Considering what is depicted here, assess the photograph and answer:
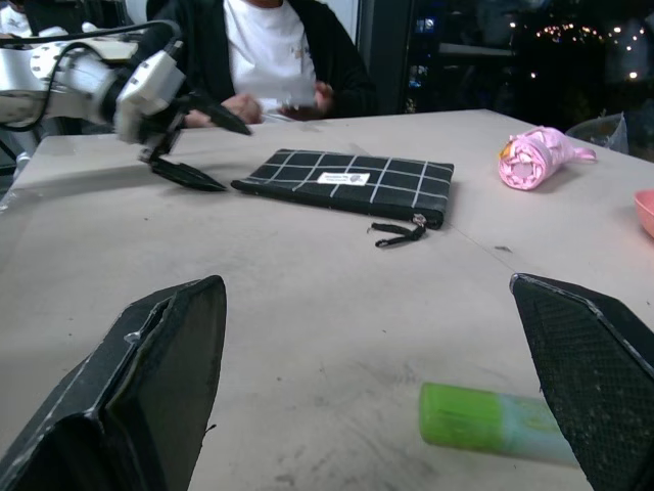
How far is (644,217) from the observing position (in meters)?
0.355

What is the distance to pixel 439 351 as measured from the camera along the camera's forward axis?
0.770 feet

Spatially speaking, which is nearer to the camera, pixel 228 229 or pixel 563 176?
pixel 228 229

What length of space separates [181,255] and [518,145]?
379 millimetres

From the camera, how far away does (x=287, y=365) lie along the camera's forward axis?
223mm

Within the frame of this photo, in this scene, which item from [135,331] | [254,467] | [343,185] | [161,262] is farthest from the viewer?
[343,185]

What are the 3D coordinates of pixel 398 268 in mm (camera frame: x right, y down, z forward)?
(60, 16, 311)

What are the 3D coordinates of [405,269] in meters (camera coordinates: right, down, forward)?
(0.066, 0.017, 0.310)

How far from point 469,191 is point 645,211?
159mm

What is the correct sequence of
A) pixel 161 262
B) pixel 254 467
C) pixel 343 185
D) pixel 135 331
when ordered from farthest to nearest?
pixel 343 185 > pixel 161 262 > pixel 254 467 > pixel 135 331

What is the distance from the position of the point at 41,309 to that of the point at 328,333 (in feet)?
0.619

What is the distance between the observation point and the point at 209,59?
34.34 inches

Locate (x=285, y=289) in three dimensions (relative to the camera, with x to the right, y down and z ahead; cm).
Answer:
(-2.4, 3.0, 28.4)

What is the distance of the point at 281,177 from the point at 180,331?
0.373 m

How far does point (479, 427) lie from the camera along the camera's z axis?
18.4 cm

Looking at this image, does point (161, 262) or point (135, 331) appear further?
point (161, 262)

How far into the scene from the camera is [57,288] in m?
0.280

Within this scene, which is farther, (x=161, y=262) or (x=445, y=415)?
(x=161, y=262)

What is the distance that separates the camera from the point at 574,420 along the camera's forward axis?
0.253ft

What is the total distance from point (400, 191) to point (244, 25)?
0.681 metres

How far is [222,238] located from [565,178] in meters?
0.426

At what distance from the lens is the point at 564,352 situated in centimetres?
8.0

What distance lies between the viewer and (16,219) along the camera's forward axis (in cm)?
36.8
